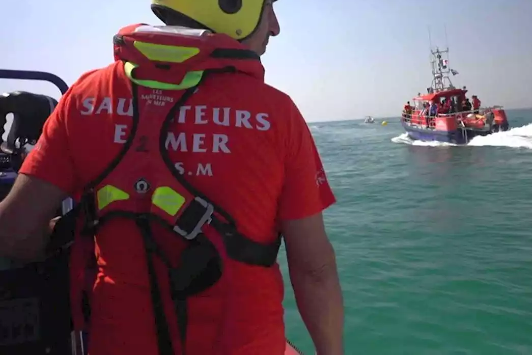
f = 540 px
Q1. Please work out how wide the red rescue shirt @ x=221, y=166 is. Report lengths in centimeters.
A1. 57.0

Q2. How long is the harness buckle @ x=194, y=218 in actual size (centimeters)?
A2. 7.4

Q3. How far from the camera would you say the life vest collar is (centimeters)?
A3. 98.7

